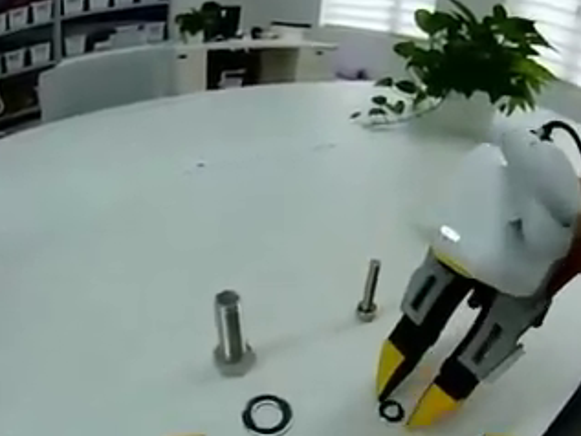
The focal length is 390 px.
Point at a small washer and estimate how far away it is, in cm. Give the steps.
Pixel: (266, 402)
Opposite edges: (242, 415), (292, 415)
Span in pixels = 292 - 242 = 50 px
Actual span: about 3.6 cm
Distance from the camera = focal length * actual span / span in pixels = 390 * 3.6 / 50 = 28.1 cm
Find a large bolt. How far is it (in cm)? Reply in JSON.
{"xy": [233, 354], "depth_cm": 28.0}
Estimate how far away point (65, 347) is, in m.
0.281
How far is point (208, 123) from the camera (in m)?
0.794
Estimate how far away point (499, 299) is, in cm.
21.5
